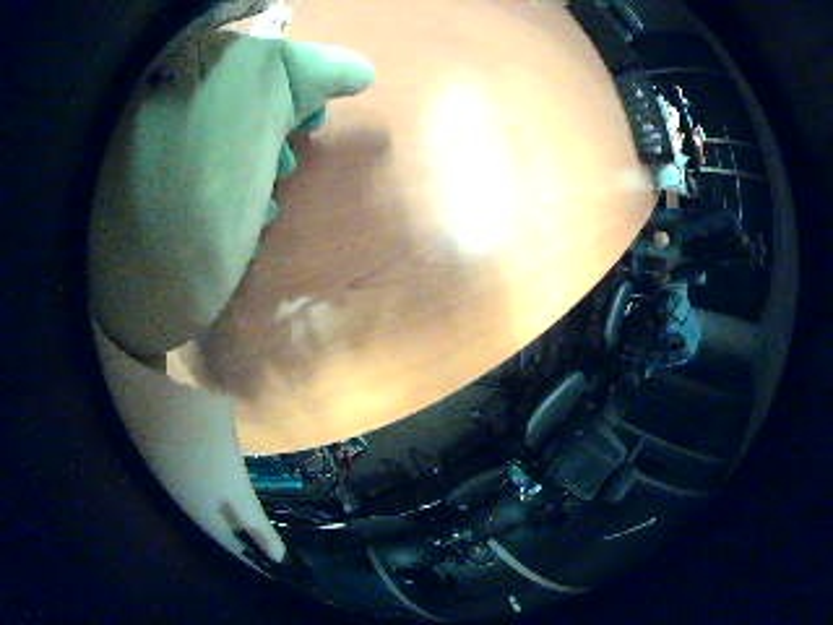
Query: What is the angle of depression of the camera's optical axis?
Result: 62°
